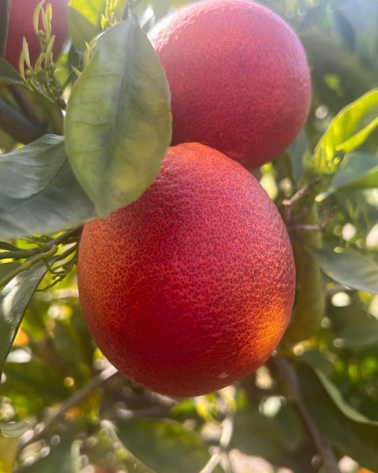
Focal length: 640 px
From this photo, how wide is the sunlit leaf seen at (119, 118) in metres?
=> about 0.029 m
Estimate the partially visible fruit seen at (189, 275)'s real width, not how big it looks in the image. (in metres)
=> about 0.071 m
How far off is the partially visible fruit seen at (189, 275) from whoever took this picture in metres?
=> about 0.198 m
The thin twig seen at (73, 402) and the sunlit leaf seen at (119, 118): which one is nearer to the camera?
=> the sunlit leaf
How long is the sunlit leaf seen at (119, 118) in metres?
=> about 0.056 m
